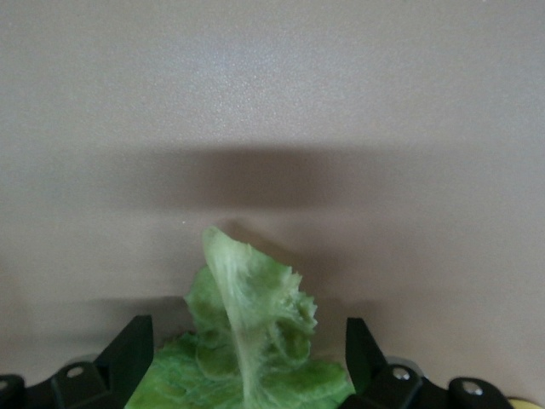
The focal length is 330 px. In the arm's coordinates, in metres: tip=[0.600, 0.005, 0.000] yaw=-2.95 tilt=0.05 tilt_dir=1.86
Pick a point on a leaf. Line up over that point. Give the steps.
Leaf: pixel (251, 341)
Spot straight below the gripper: (252, 325)
Error right in the picture ≈ -0.001 m
Error up in the picture ≈ 0.002 m
Picture right, in the arm's axes = (cos(yaw), sin(yaw)) = (cos(-2.95), sin(-2.95)) = (-0.982, -0.190)
Picture up, in the arm's axes = (-sin(yaw), cos(yaw)) = (0.190, -0.982)
Move = error right × picture right + error up × picture up = -0.001 × (-0.982, -0.190) + 0.002 × (0.190, -0.982) = (0.001, -0.002) m
Target = tip + move = (0.600, 0.005) + (0.001, -0.002) = (0.601, 0.003) m
Length of the move = √(0.001² + (-0.002)²) = 0.002 m
Lined up before moving (within 0.02 m)? 0.002 < 0.02, so yes
